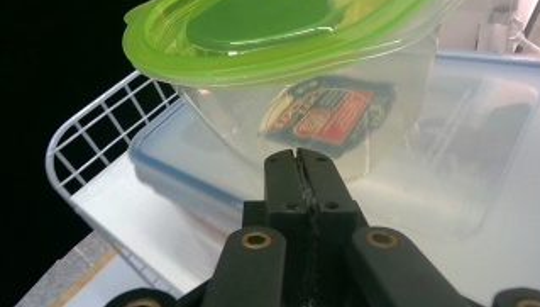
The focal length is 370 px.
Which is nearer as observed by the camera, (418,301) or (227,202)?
(418,301)

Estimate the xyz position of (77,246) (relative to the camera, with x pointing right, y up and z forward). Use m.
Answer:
(-0.704, -0.339, 1.317)

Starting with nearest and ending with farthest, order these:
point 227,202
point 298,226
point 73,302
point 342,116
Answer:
point 298,226 → point 227,202 → point 342,116 → point 73,302

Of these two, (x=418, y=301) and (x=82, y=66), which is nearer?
(x=418, y=301)

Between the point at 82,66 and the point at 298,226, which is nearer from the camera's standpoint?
the point at 298,226

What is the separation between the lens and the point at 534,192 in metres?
0.11

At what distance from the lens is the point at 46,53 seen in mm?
1037

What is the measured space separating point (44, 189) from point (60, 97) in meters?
0.29

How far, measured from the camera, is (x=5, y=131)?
101.4 cm

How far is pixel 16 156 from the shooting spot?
105.0cm

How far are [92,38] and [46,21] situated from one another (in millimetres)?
130

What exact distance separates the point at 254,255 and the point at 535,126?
119mm

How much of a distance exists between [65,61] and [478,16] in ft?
4.76

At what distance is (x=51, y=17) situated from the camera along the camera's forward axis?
1023mm

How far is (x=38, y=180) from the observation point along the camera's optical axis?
1.11m

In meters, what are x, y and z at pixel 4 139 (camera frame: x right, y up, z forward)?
(-0.750, 0.038, 1.018)

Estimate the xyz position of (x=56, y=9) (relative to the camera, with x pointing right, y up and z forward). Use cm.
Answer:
(-60.3, 40.7, 102.7)

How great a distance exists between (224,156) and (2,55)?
42.52 inches

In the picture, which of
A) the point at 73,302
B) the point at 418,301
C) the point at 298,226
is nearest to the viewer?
the point at 418,301

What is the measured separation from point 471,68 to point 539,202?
78 mm

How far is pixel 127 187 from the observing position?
0.916 ft

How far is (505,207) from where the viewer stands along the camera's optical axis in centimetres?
11.3

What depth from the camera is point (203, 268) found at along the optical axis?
0.21m
